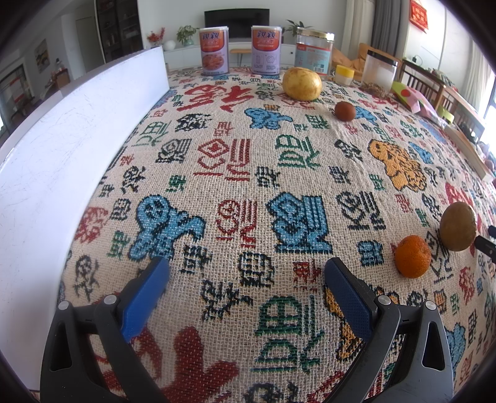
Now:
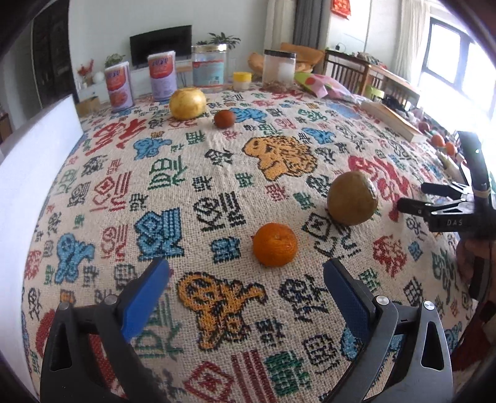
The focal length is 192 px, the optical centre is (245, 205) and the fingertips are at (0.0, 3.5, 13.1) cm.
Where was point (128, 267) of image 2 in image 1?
[261, 258]
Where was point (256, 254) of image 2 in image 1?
[396, 263]
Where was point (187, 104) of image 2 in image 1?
[307, 85]
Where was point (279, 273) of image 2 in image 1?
[408, 285]
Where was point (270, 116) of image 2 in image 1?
[379, 120]
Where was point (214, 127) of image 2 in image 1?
[334, 117]
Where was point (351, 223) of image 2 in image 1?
[452, 249]
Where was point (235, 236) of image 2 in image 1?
[379, 240]
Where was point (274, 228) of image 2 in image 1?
[419, 241]
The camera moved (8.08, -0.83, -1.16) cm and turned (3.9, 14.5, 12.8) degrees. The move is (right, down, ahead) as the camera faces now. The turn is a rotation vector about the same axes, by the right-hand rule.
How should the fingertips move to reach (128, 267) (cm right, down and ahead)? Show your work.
Match in image 1: (261, 258)
Lens distortion: too large to triangulate
Depth: about 12.4 cm
Right of the camera: about -9.1 cm
Down from the camera: about 4.9 cm
Offset = (right, down, depth) - fingertips = (-9.1, 4.9, 12.4) - (0.0, 3.5, 13.1) = (-9.1, 1.4, -0.7) cm
Would closing now pinch that exact spot? no
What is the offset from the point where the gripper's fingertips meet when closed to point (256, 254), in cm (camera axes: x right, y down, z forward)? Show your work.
Match in image 1: (396, 263)
Lens distortion: too large to triangulate
Depth: about 13.2 cm
Right of the camera = (x - centre x) * depth / focal length = (256 - 245) * 13.2 / 192 = 0.8 cm
Down from the camera = (y - centre y) * depth / focal length = (254 - 205) * 13.2 / 192 = 3.4 cm
Offset = (right, down, depth) - fingertips = (0.8, 3.4, 13.2) - (0.0, 3.5, 13.1) = (0.8, -0.1, 0.1) cm
Would closing now pinch that exact spot? yes
